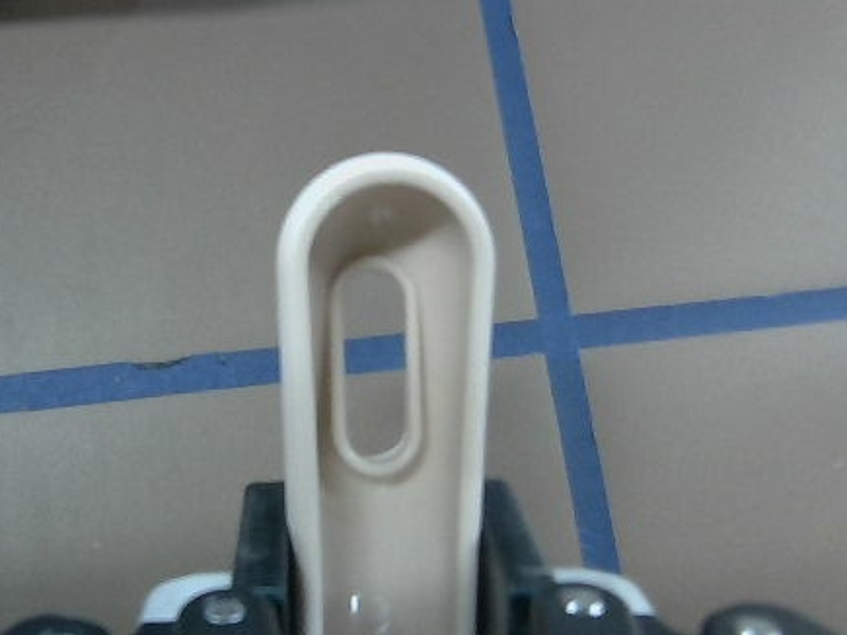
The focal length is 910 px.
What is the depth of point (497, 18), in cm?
27.4
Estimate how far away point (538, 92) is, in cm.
27.0
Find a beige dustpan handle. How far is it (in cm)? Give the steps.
Location: (384, 522)
Opposite edges: (285, 463), (481, 463)
Size in pixels = 481 − 285 = 196 px
Physical size ≈ 3.0 cm
Depth = focal length × physical size / size in pixels = 910 × 3.0 / 196 = 13.9 cm
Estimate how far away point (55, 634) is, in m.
0.104
